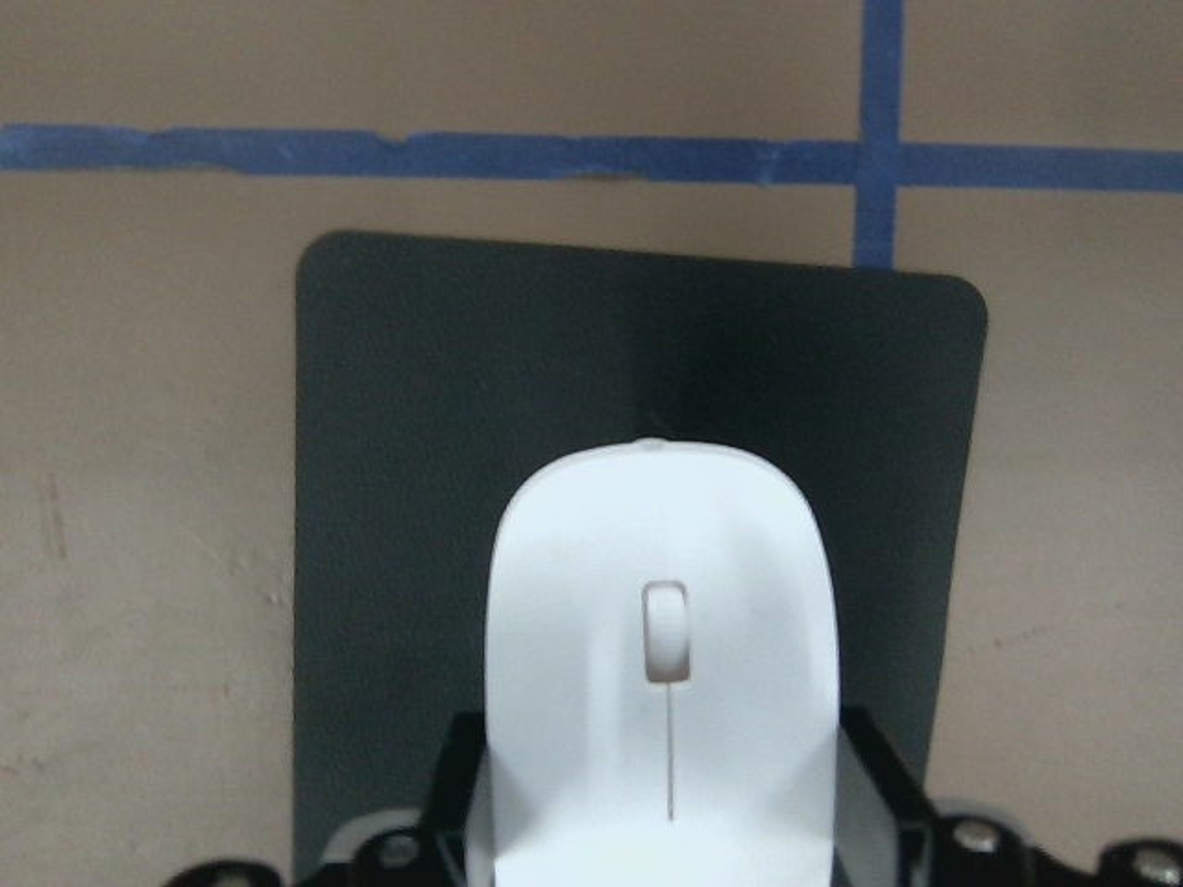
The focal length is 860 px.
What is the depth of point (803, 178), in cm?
19.9
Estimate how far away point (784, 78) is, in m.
0.195
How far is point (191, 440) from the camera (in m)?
0.197
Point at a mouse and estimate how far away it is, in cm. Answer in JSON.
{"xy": [662, 638], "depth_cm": 14.3}
